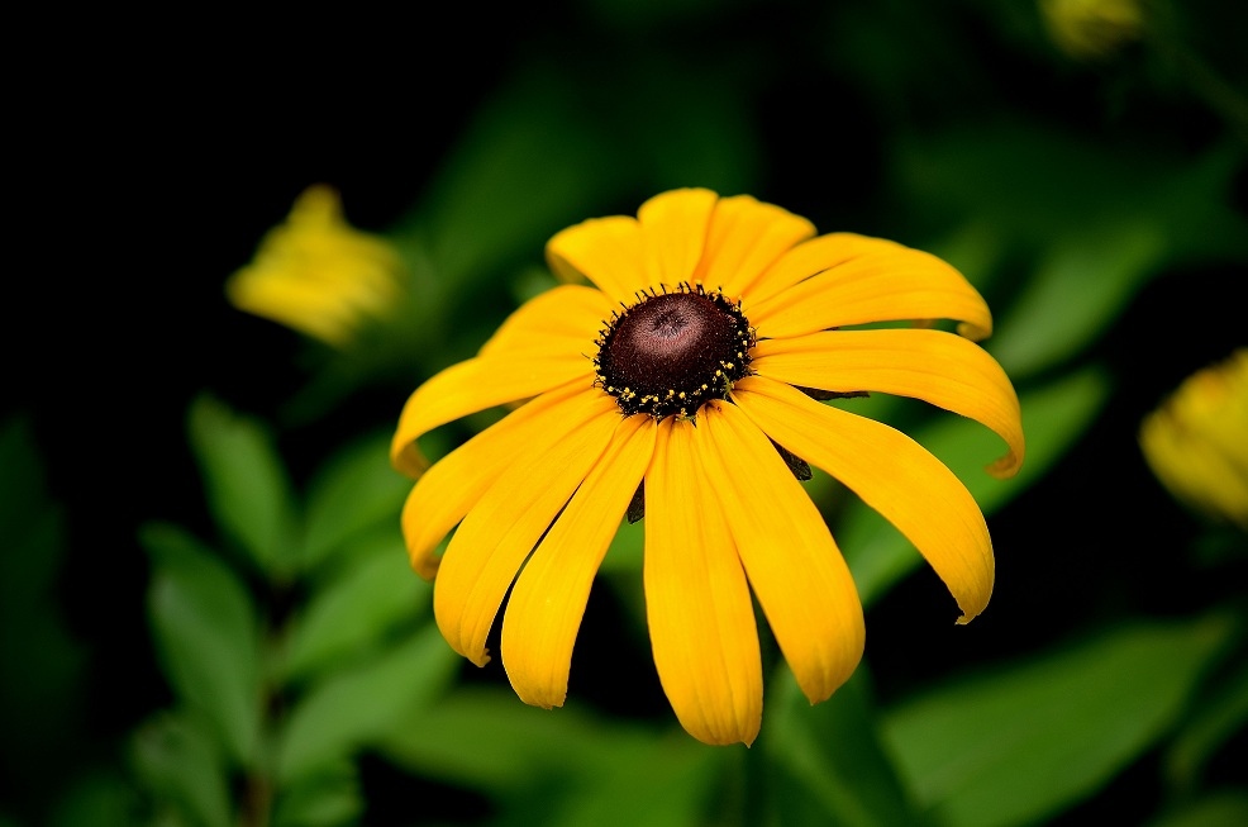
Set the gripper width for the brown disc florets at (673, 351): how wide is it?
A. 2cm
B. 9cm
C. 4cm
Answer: A. 2cm
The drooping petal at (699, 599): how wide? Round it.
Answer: 1cm
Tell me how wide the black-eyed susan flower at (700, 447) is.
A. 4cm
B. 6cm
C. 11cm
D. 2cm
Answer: B. 6cm
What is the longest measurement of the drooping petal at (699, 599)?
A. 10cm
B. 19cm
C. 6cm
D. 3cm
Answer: D. 3cm
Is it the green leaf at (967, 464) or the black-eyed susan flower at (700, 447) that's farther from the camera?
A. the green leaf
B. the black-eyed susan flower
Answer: A. the green leaf
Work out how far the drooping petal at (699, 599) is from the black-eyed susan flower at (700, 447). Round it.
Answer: 2cm
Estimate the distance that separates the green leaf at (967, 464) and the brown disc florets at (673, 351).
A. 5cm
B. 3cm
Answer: A. 5cm
